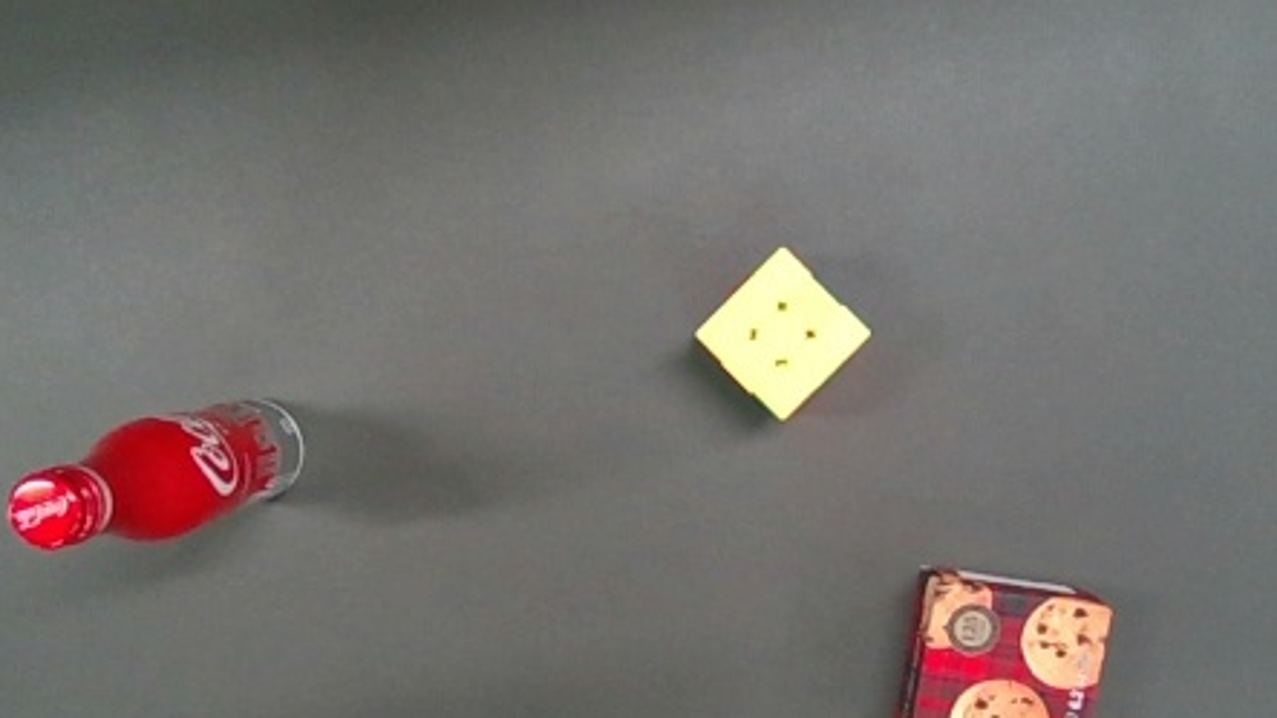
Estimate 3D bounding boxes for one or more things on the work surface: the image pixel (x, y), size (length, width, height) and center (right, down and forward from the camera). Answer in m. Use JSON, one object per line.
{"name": "red bottle", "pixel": [168, 477], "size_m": [0.047, 0.045, 0.186], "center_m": [-0.194, 0.047, 0.475]}

